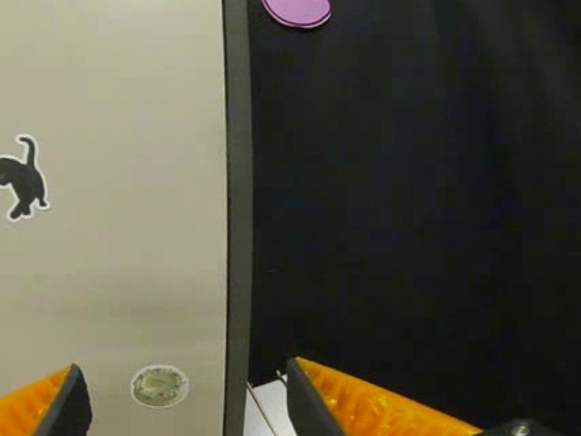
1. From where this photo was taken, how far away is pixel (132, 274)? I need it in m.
0.271m
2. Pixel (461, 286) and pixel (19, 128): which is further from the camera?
pixel (461, 286)
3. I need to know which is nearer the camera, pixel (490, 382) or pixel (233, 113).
pixel (233, 113)
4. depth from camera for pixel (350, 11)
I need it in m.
0.861m
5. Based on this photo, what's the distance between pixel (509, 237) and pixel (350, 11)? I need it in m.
0.675m
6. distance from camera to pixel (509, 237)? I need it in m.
0.917m
